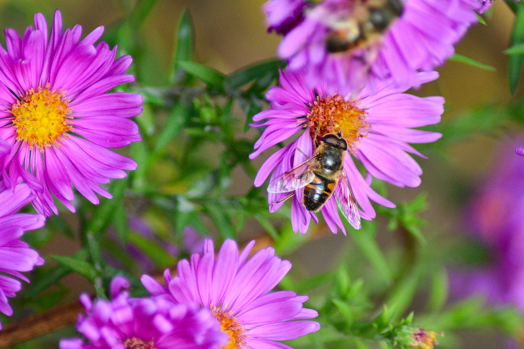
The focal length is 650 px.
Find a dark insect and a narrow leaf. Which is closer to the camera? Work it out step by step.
Dark insect: at (321, 180), depth ≈ 10.7 cm
Narrow leaf: at (182, 46), depth ≈ 12.8 cm
Comparison: 10.7 < 12.8
Closer: dark insect
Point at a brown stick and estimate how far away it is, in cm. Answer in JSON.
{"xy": [30, 328], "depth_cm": 10.8}
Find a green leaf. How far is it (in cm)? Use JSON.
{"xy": [517, 40], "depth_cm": 11.6}
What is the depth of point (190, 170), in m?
0.15
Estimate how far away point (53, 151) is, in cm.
10.9
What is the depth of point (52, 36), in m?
0.10
